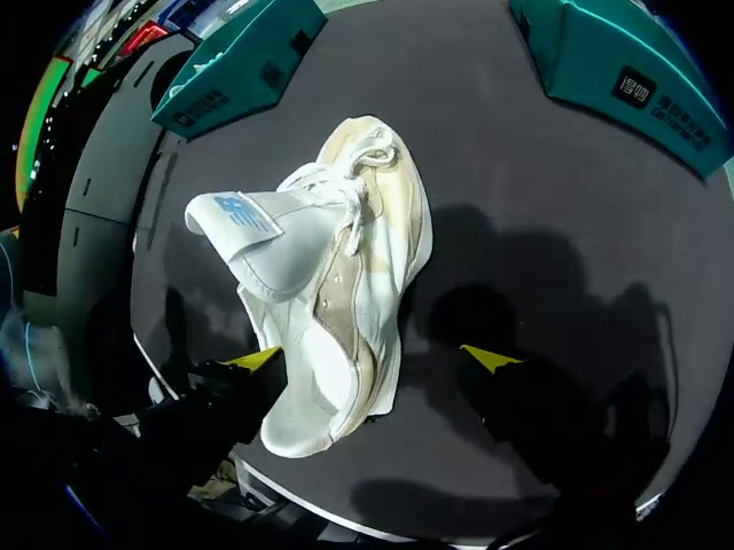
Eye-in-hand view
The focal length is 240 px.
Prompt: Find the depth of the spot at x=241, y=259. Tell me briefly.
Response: Roughly 0.08 m from the viewpoint.

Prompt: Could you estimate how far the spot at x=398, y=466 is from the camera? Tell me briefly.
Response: Close to 0.20 m.

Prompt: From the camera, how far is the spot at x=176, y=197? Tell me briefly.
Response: About 0.42 m.

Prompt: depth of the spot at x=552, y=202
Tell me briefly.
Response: 0.18 m, roughly.

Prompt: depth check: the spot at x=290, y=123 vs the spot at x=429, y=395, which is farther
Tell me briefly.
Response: It would be the spot at x=290, y=123.

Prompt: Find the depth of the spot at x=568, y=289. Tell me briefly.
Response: Estimated at 0.16 m.

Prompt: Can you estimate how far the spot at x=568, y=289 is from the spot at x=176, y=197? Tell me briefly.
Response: I get 0.71 m.

